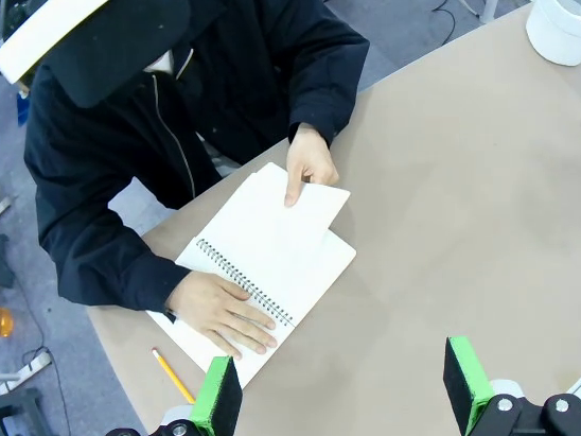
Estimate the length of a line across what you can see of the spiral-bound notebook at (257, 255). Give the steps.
Physical span ≈ 20.6 cm
Edges: (214, 217), (313, 305)
Span in pixels = √((313 - 214)² + (305 - 217)²) = 132 px
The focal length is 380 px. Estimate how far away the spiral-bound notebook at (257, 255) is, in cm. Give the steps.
Distance from the camera = focal length · physical span / span in pixels = 380 · 20.6 / 132 = 59.3 cm
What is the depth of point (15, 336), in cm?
153.1
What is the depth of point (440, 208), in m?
0.56
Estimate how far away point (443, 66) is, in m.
0.61
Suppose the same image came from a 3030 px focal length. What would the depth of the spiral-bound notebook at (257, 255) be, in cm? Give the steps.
Distance from the camera = focal length · physical span / span in pixels = 3030 · 20.6 / 132 = 472.9 cm
